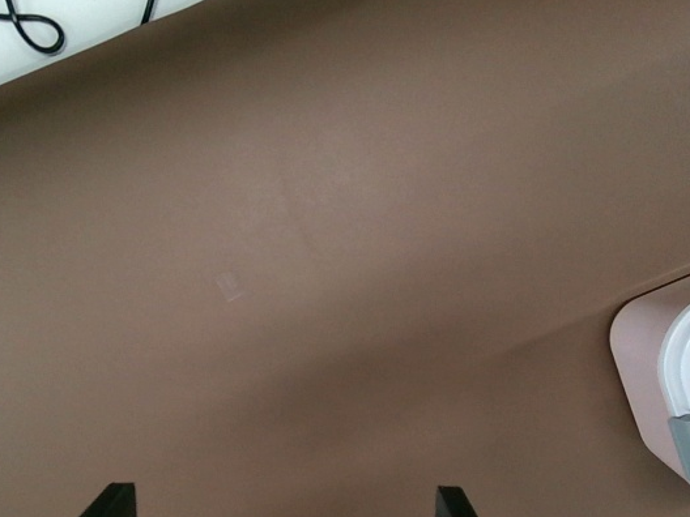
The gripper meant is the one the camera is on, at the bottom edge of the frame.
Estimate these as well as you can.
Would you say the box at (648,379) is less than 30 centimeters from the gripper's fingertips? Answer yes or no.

No.

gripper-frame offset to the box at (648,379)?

30.8 centimeters to the right; 3.0 centimeters down; 29.1 centimeters forward.

